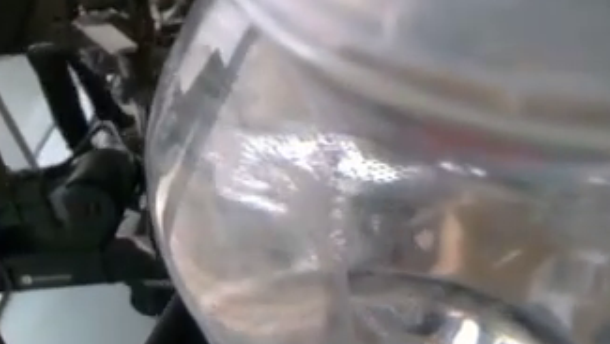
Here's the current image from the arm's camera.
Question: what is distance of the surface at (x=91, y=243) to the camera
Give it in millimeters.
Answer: about 691 millimeters

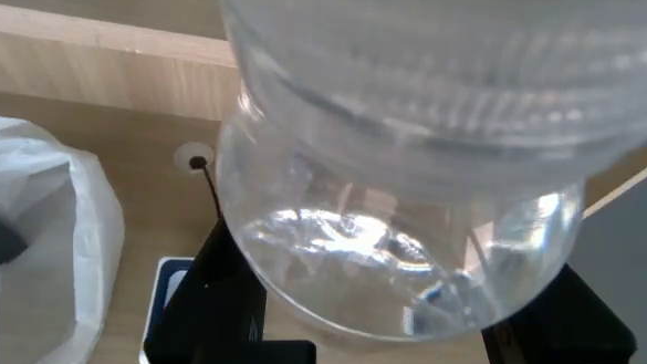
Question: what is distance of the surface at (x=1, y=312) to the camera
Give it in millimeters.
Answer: about 362 millimeters

